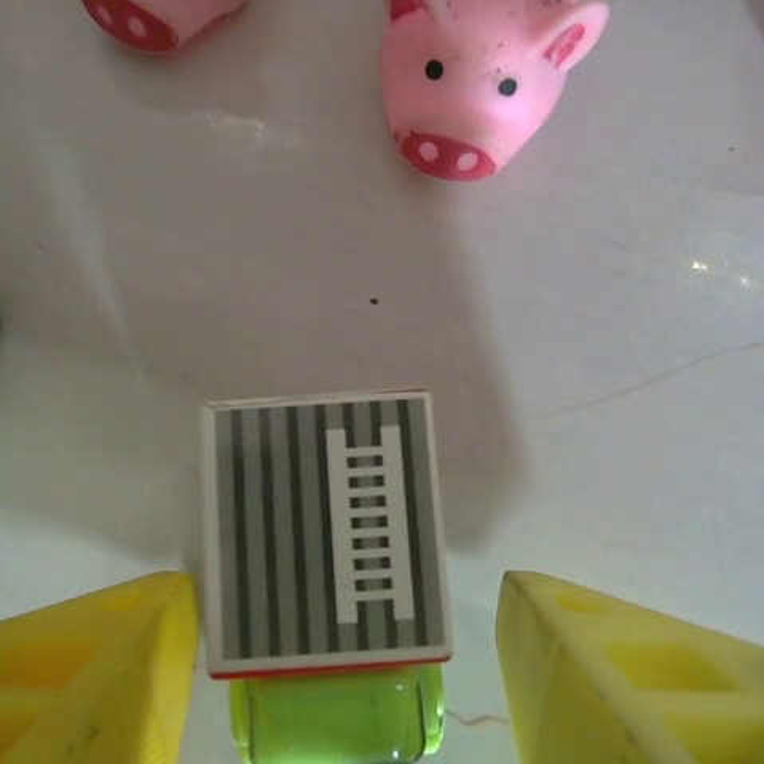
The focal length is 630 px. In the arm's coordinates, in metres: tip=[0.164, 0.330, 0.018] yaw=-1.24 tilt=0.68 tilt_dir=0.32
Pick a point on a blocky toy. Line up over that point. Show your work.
Blocky toy: pixel (326, 533)
Going straight down, the gripper lands at: (350, 605)
Offset right in the picture ≈ -0.003 m
Offset up in the picture ≈ 0.012 m
Picture right, in the arm's axes = (cos(yaw), sin(yaw)) = (cos(-1.24), sin(-1.24)) = (0.325, -0.946)
Picture up, in the arm's axes = (-sin(yaw), cos(yaw)) = (0.946, 0.325)
Move = offset right × picture right + offset up × picture up = -0.003 × (0.325, -0.946) + 0.012 × (0.946, 0.325) = (0.010, 0.007) m
Goal = tip + move = (0.164, 0.330) + (0.010, 0.007) = (0.174, 0.337) m
Length of the move = √(0.010² + 0.007²) = 0.012 m
Lined up before the move (within 0.02 m)? 0.012 < 0.02, so yes
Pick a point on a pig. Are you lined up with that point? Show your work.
Pig: pixel (488, 86)
Going straight down, the gripper lands at: (350, 605)
Offset right in the picture ≈ 0.020 m
Offset up in the picture ≈ 0.077 m
Picture right, in the arm's axes = (cos(yaw), sin(yaw)) = (cos(-1.24), sin(-1.24)) = (0.325, -0.946)
Picture up, in the arm's axes = (-sin(yaw), cos(yaw)) = (0.946, 0.325)
Move = offset right × picture right + offset up × picture up = 0.020 × (0.325, -0.946) + 0.077 × (0.946, 0.325) = (0.079, 0.006) m
Goal = tip + move = (0.164, 0.330) + (0.079, 0.006) = (0.243, 0.336) m
Length of the move = √(0.079² + 0.006²) = 0.079 m
Lined up (within 0.02 m)? 0.079 ≥ 0.02, so no
